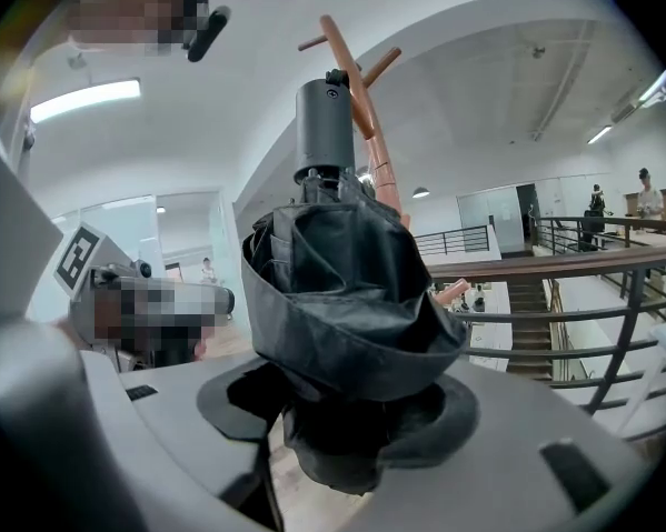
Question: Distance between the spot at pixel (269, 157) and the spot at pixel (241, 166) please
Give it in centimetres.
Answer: 78.5 centimetres.

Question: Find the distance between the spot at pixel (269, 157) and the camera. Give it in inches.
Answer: 56.7 inches.

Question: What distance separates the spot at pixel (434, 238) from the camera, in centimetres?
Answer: 528.0 centimetres.

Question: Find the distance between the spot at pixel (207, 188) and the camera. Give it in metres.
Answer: 1.974 metres.

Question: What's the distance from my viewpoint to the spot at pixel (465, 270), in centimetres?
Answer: 60.2 centimetres.

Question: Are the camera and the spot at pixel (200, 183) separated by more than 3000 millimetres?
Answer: No.

